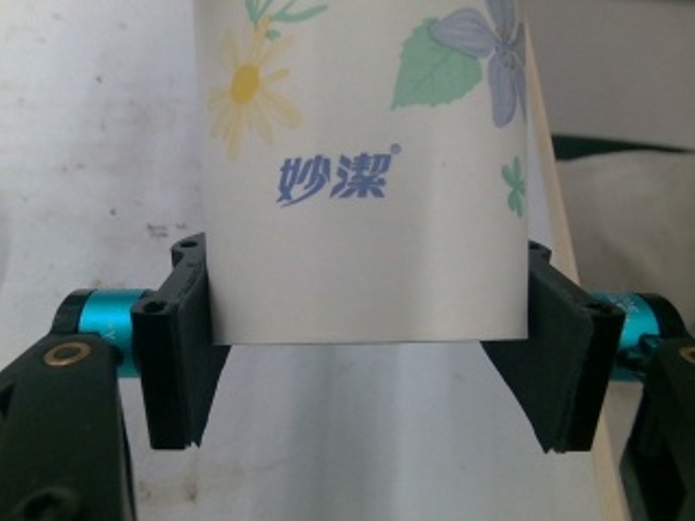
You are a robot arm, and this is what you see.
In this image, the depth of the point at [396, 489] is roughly 16.2 cm.
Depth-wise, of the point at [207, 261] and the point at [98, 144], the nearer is the point at [207, 261].
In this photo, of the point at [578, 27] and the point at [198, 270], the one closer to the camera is the point at [198, 270].
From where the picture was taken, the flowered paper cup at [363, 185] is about 5.7 cm away.
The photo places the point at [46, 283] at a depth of 17.5 cm.
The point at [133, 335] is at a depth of 6.4 cm.
